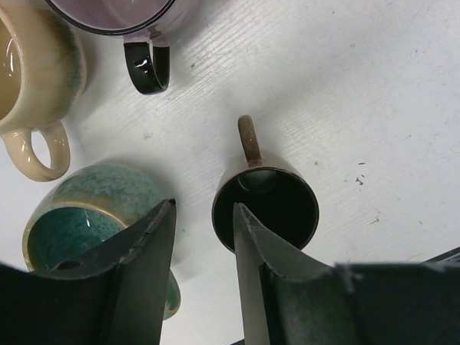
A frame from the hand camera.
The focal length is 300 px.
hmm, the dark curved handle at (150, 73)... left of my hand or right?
Left.
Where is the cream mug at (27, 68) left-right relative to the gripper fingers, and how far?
101 mm to the left.
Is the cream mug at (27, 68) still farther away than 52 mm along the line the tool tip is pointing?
Yes.
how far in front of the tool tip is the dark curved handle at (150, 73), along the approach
Approximately 76 mm.
